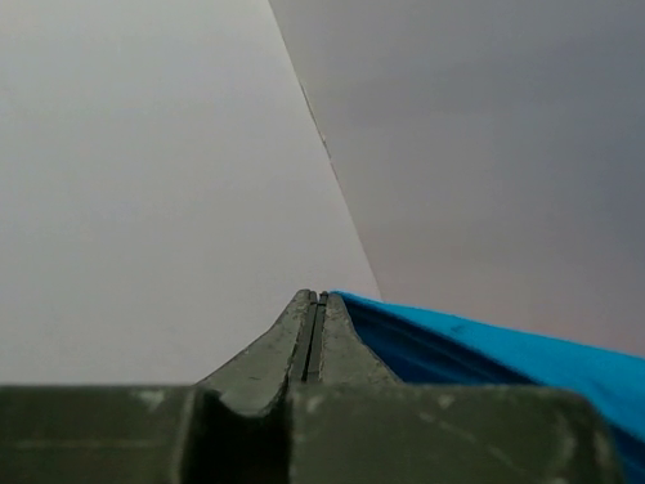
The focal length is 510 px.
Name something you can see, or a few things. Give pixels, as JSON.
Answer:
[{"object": "blue cloth", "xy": [554, 371]}]

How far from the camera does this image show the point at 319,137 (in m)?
0.60

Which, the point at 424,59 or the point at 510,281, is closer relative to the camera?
the point at 424,59

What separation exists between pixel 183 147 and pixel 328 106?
0.20 m

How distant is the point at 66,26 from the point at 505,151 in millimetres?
411

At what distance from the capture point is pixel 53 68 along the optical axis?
0.34 m

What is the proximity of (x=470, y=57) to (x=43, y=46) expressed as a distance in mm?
363

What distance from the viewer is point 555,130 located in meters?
0.49

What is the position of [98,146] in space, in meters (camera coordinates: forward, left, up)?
(0.367, 0.161, 0.069)

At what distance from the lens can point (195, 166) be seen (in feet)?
1.44

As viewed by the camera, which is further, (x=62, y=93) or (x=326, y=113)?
(x=326, y=113)

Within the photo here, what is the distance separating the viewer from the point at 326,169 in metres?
0.60

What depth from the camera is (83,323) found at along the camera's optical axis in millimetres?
354

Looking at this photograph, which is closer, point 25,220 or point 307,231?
point 25,220

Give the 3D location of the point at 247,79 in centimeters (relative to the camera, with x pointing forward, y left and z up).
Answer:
(49.5, 7.2, 15.8)

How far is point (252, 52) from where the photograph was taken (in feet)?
1.65

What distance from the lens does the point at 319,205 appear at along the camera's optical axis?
23.12 inches

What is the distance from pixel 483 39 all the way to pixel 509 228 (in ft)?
0.70
